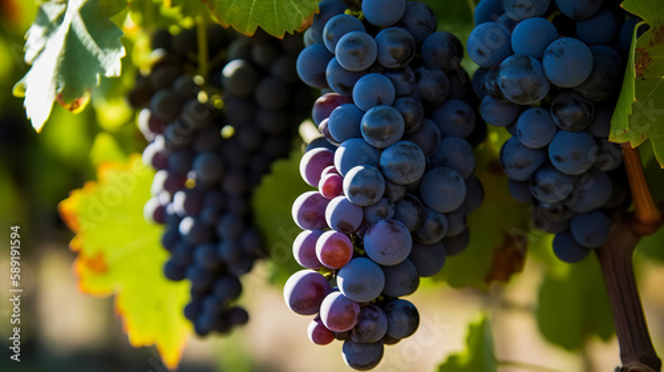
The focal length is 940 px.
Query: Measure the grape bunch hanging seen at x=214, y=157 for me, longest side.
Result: Approximately 13.6 cm.
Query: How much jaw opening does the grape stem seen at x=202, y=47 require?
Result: 0.3 cm or so.
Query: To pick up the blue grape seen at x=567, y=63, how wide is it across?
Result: About 1.6 cm across.
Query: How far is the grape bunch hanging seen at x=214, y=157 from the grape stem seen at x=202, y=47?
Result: Estimated: 4.9 cm.
